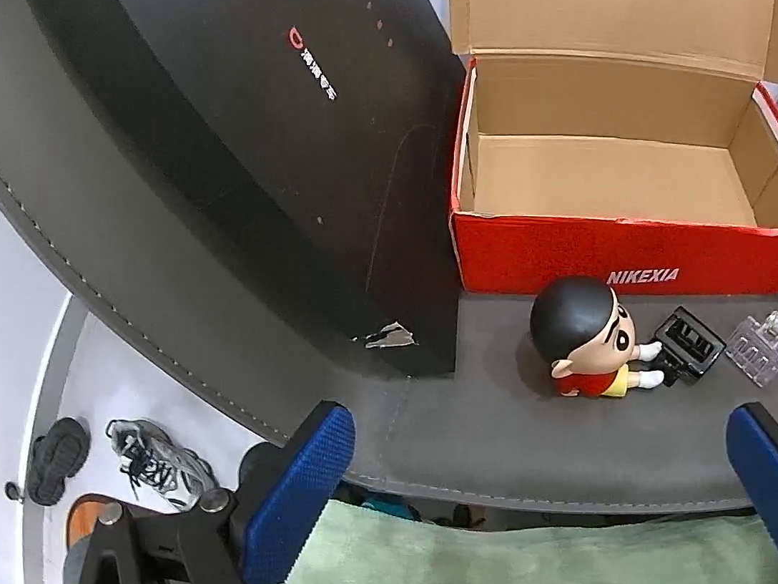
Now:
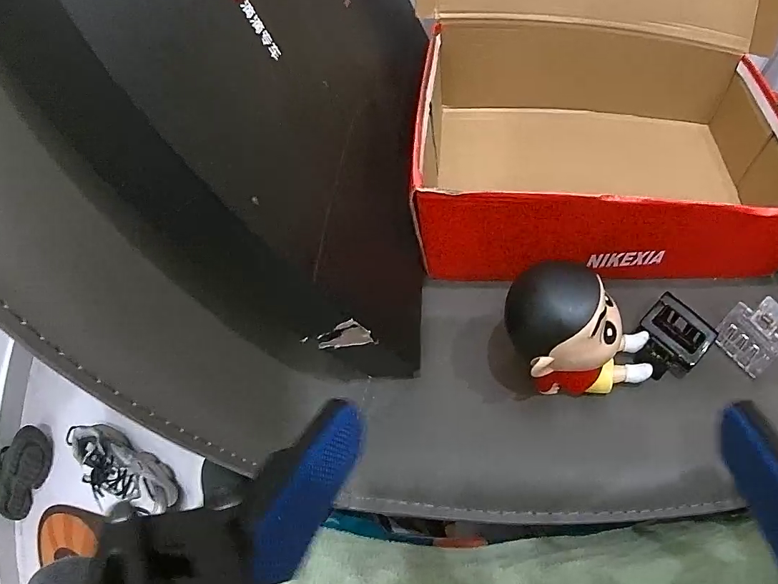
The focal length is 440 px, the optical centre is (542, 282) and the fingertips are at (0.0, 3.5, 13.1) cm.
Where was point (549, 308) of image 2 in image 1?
[568, 317]
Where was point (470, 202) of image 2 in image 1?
[501, 224]
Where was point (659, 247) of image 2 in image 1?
[674, 266]
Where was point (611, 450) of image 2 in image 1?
[625, 448]
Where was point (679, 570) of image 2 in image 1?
[682, 561]
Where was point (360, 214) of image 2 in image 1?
[405, 233]
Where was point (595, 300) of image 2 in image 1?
[609, 310]
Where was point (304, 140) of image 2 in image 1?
[358, 170]
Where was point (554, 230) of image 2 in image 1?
[576, 250]
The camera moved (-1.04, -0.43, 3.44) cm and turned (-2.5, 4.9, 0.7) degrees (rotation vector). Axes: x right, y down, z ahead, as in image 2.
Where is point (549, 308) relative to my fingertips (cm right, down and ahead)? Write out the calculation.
In image 1: (568, 317)
Lens distortion: small
Without the rotation = (568, 317) rotated by (2.5, -4.9, -0.7) degrees = (531, 298)
Disparity in x = 531 - 549 = -18 px
Pixels from centre = 531 - 542 = -11 px
Depth = (focal length * move right - pixels from centre * move ahead) / disparity = (440 * (-1.04) - (-11) * 3.44) / (-18) = (-457.6 - (-37.84)) / (-18) = -419.76 / (-18) = 23.3 cm
Right of the camera = (x - centre x) * depth / focal length = (549 - 542) * 23.3 / 440 = 0.4 cm
Down from the camera = (y - centre y) * depth / focal length = (308 - 282) * 23.3 / 440 = 1.4 cm
From the fingertips = (right, down, depth) - fingertips = (0.4, 1.4, 23.3) - (0.0, 3.5, 13.1) = (0.4, -2.1, 10.2) cm
If I closed now, would that point be between the fingertips? no
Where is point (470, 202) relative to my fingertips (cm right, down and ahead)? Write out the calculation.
In image 1: (501, 224)
Lens distortion: small
Without the rotation = (501, 224) rotated by (2.5, -4.9, -0.7) degrees = (461, 204)
Disparity in x = 461 - 470 = -9 px, too small to triangulate
Depth by eye: about 24.8 cm
Right of the camera = (x - centre x) * depth / focal length = (470 - 542) * 24.8 / 440 = -4.1 cm
Down from the camera = (y - centre y) * depth / focal length = (202 - 282) * 24.8 / 440 = -4.5 cm
From the fingertips = (right, down, depth) - fingertips = (-4.1, -4.5, 24.8) - (0.0, 3.5, 13.1) = (-4.1, -8.0, 11.7) cm
If I closed now, would that point be between the fingertips? no
